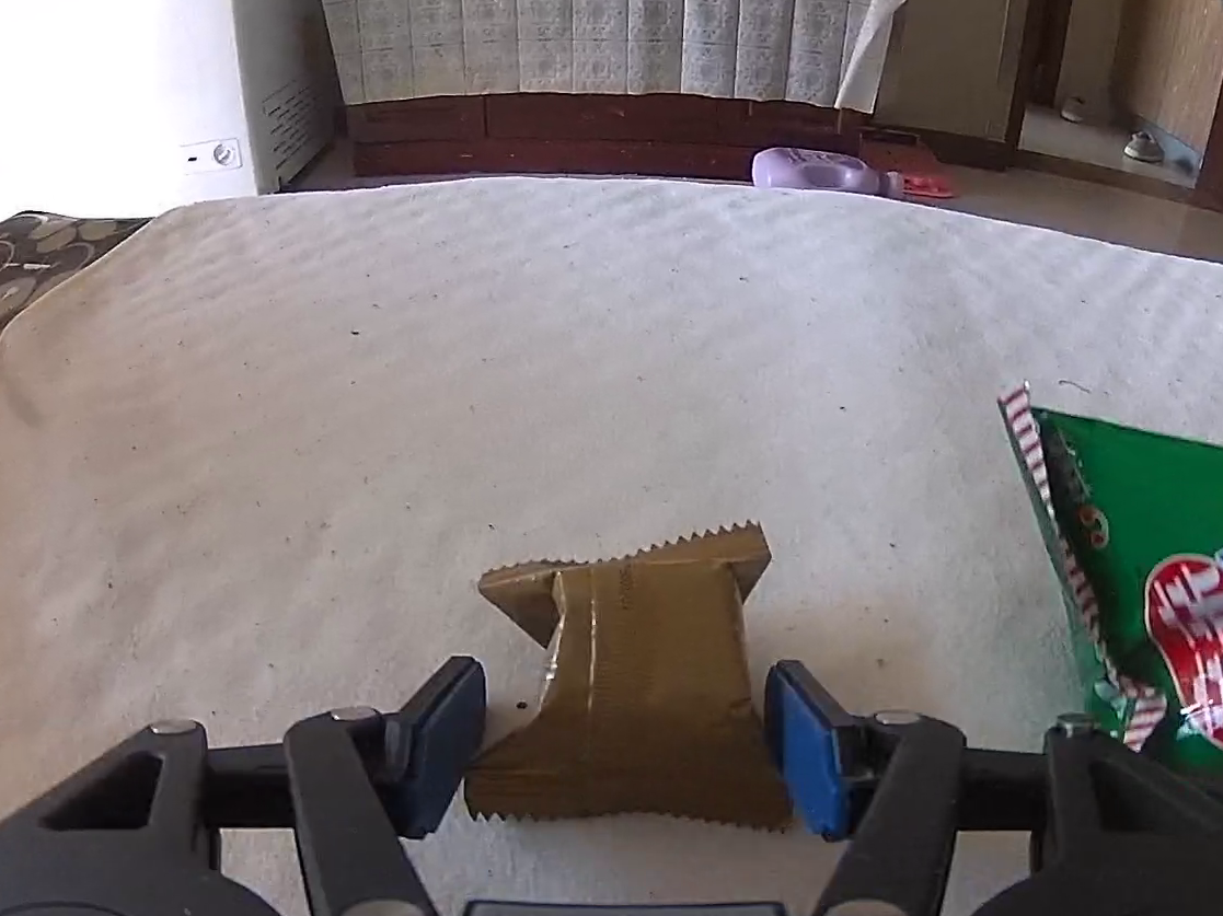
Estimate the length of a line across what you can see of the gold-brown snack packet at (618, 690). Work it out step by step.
True size ≈ 4.8 cm
Opposite edges: (607, 561), (629, 815)
Size in the image = √((629 - 607)² + (815 - 561)²) = 255 px
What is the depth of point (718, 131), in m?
1.643
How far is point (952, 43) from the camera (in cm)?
177.2
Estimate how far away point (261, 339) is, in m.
0.281
